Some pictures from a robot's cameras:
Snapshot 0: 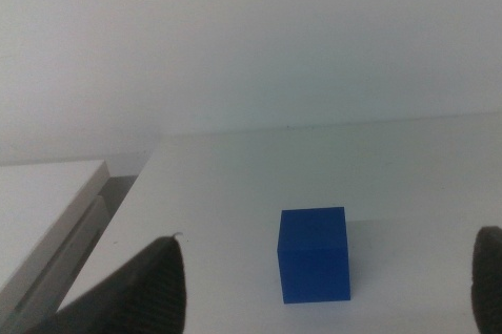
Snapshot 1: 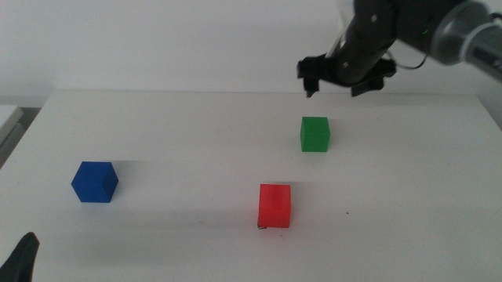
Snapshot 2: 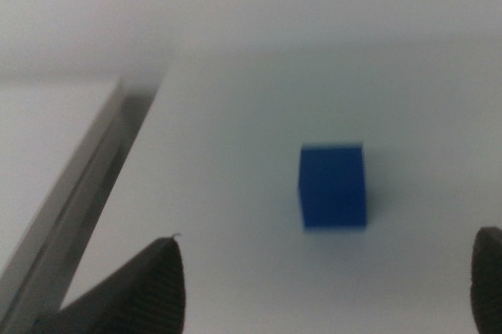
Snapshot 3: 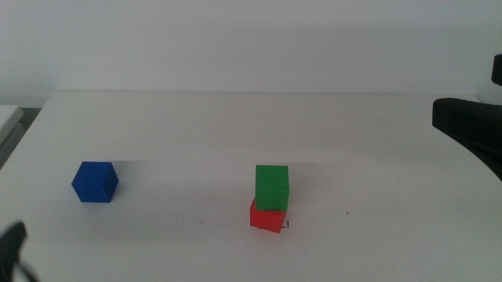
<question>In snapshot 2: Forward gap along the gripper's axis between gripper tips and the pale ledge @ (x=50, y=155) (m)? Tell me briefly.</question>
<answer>I'd say 0.343m.</answer>
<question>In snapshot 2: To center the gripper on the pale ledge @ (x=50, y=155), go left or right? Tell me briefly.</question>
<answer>Left, that's it.</answer>
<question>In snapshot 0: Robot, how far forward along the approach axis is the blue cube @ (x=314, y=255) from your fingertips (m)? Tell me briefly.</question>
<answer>0.187m from the fingertips.</answer>
